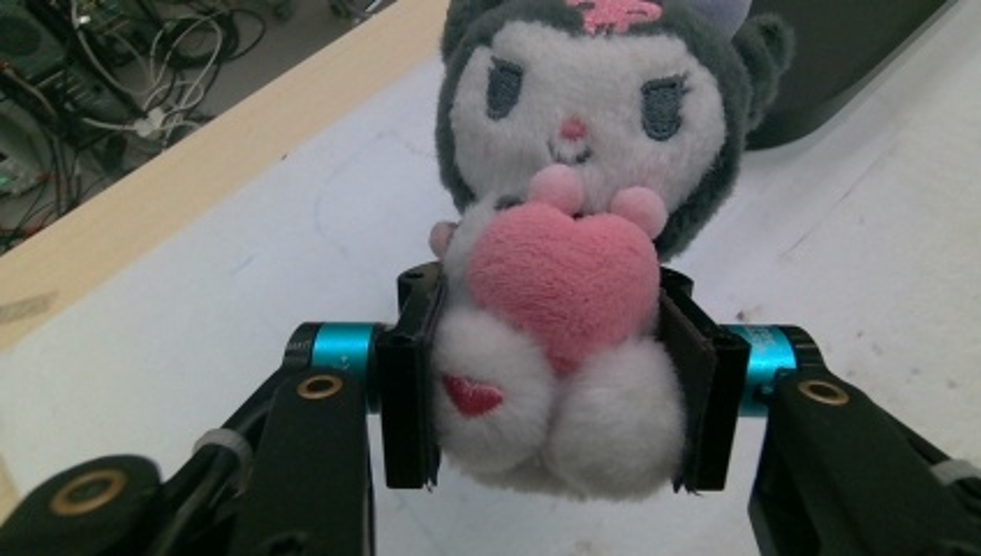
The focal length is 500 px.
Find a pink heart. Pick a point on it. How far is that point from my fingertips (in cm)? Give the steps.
Where the fingertips would meet: pixel (533, 311), depth ~ 11.4 cm
Pink heart: pixel (563, 272), depth ~ 6.6 cm
Ahead = object depth - fingertip depth = 6.6 - 11.4 = -4.8 cm
Right of the fingertips ~ 0.0 cm
Down from the fingertips ~ -0.8 cm
Total distance = sqrt(ahead**2 + right**2 + down**2) = sqrt((-4.8)**2 + 0.0**2 + (-0.8)**2) = 4.9 cm
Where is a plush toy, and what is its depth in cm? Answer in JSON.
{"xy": [607, 93], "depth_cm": 7.6}
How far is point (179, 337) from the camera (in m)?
0.255
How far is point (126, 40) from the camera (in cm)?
121.7
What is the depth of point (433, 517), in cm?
21.1
